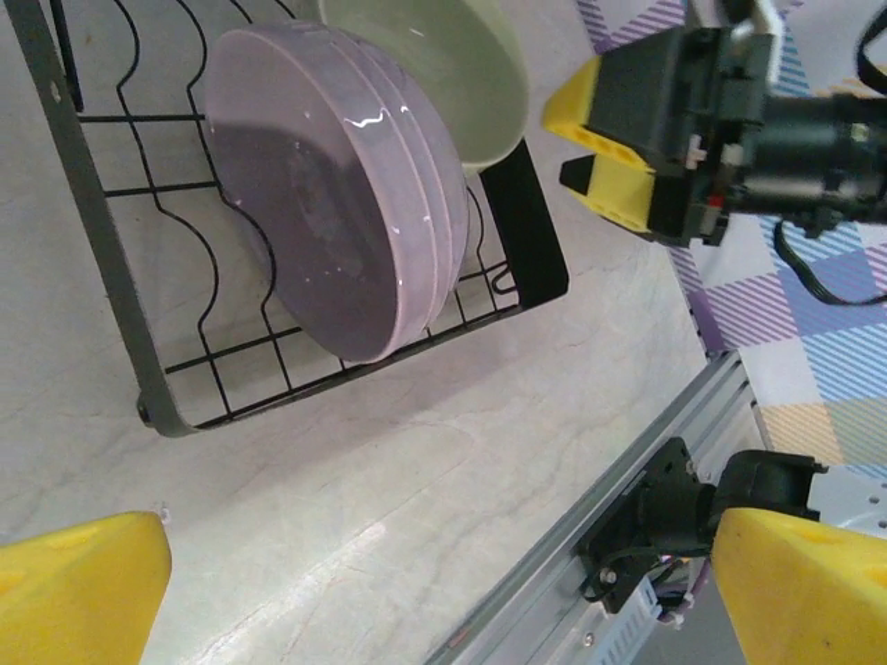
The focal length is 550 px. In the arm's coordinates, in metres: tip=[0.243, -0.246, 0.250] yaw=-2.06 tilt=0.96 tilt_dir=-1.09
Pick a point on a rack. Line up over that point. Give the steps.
Rack: pixel (118, 76)
Where the gripper would land: (143, 512)
Error right in the picture ≈ -0.044 m
Error up in the picture ≈ 0.228 m
Picture right, in the arm's axes = (cos(yaw), sin(yaw)) = (cos(-2.06), sin(-2.06)) = (-0.470, -0.883)
Picture up, in the arm's axes = (-sin(yaw), cos(yaw)) = (0.883, -0.470)
Move = error right * picture right + error up * picture up = -0.044 * (-0.470, -0.883) + 0.228 * (0.883, -0.470) = (0.222, -0.068) m
Target = tip + move = (0.243, -0.246) + (0.222, -0.068) = (0.465, -0.314) m
Distance to move = sqrt(0.222^2 + (-0.068)^2) = 0.232 m
Lined up before the move (within 0.02 m)? 0.232 >= 0.02, so no
